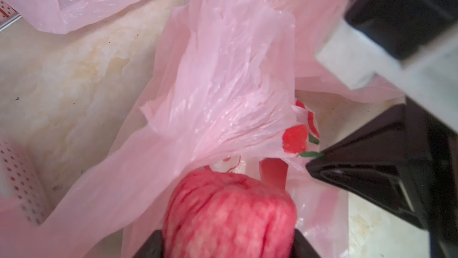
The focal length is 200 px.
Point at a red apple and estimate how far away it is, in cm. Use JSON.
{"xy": [229, 198], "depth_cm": 7.6}
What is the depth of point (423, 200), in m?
0.114
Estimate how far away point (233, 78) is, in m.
0.111
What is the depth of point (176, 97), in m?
0.097
